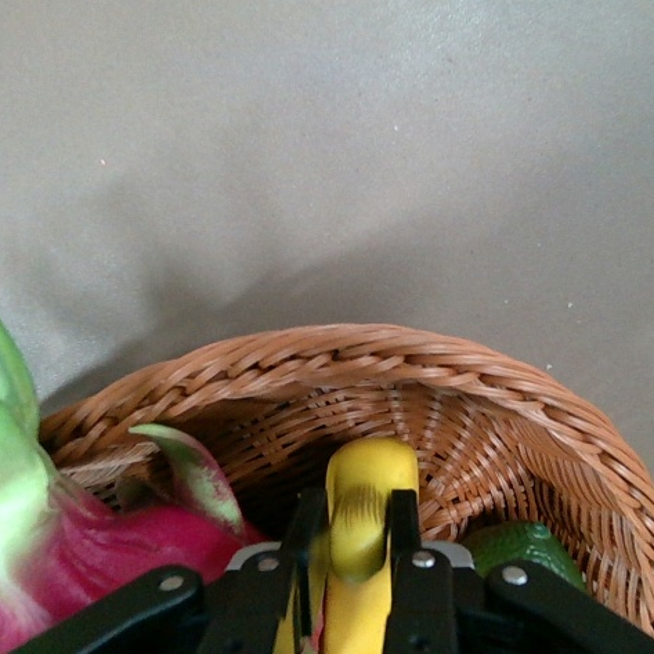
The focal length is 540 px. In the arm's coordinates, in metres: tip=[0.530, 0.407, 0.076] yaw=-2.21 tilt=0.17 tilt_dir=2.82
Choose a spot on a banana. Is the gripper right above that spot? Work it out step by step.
Banana: pixel (360, 533)
Spot straight below the gripper: (359, 519)
Gap right in the picture ≈ 0.001 m
Gap up in the picture ≈ 0.006 m (measured parallel to the ground, though from here the point appears below the landing spot)
Picture right, in the arm's axes = (cos(yaw), sin(yaw)) = (cos(-2.21), sin(-2.21)) = (-0.597, -0.803)
Picture up, in the arm's axes = (-sin(yaw), cos(yaw)) = (0.803, -0.597)
Move = gap right · picture right + gap up · picture up = 0.001 · (-0.597, -0.803) + 0.006 · (0.803, -0.597) = (0.004, -0.004) m
New position = tip + move = (0.530, 0.407) + (0.004, -0.004) = (0.534, 0.403) m
Length of the move = √(0.004² + (-0.004)²) = 0.006 m
Lined up (within 0.02 m)? 0.006 < 0.02, so yes
